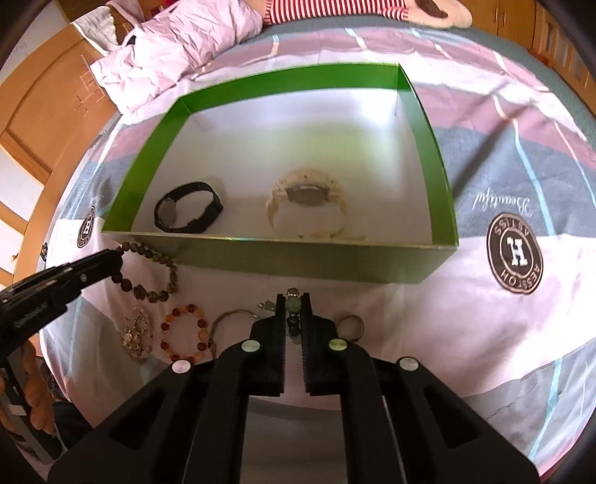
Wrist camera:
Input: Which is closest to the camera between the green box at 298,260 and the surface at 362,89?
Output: green box at 298,260
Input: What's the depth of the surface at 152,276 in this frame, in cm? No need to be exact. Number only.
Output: 21
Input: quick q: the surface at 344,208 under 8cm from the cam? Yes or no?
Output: no
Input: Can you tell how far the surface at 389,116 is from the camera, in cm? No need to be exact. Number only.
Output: 23
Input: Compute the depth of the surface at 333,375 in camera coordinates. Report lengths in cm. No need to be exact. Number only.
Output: 7
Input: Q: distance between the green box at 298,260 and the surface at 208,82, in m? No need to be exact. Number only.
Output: 0.49
